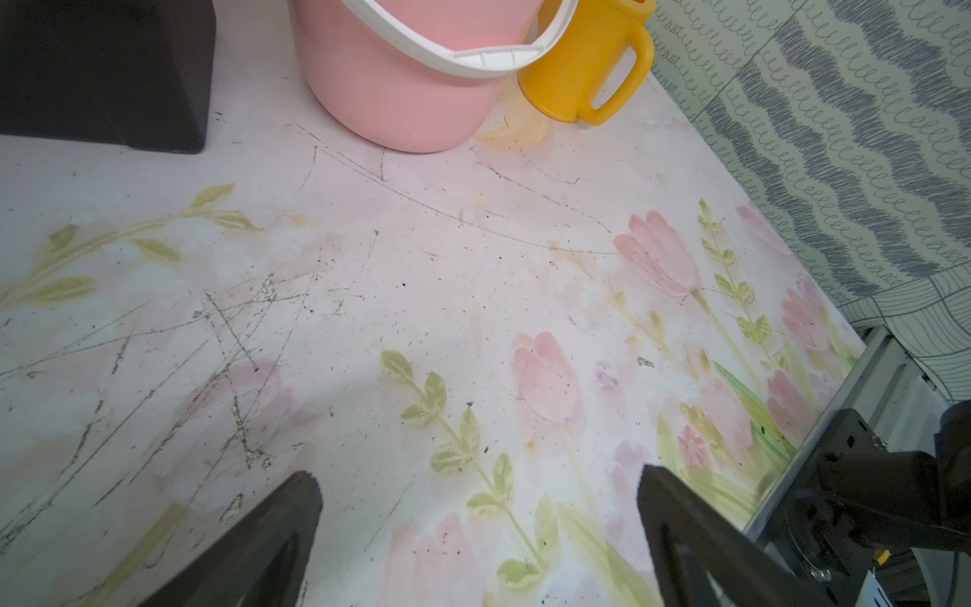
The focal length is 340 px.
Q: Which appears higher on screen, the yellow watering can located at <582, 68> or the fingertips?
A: The yellow watering can located at <582, 68>.
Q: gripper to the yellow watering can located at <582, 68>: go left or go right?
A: Right.
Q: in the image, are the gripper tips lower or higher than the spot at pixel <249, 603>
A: Higher.
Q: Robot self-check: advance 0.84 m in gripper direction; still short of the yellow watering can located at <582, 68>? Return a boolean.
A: False
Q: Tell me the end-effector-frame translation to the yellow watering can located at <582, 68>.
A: 0.108 m to the right; 0.126 m up; 0.352 m forward.
